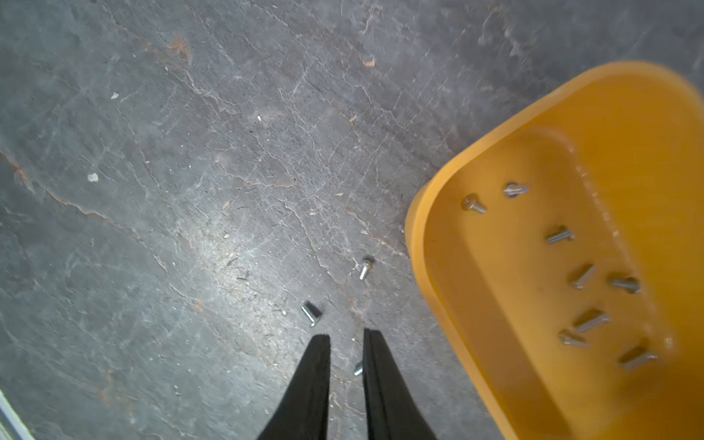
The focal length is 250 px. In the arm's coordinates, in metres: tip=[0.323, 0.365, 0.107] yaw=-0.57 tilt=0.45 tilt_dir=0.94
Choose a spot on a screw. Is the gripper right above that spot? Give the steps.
Screw: pixel (470, 204)
Spot straight below the gripper: (344, 281)
Error right in the image ~ 0.095 m
Error up in the image ~ 0.056 m
Image right, in the arm's axes = (cos(yaw), sin(yaw)) = (cos(-0.57), sin(-0.57)) = (0.842, -0.540)
Image up, in the arm's axes = (-sin(yaw), cos(yaw)) = (0.540, 0.842)
Move = error right * image right + error up * image up = 0.095 * (0.842, -0.540) + 0.056 * (0.540, 0.842) = (0.110, -0.004) m
Target = tip + move = (0.323, 0.365) + (0.110, -0.004) = (0.433, 0.361) m
Distance to move = sqrt(0.110**2 + (-0.004)**2) = 0.110 m
Lined up (within 0.02 m)? 0.110 >= 0.02, so no
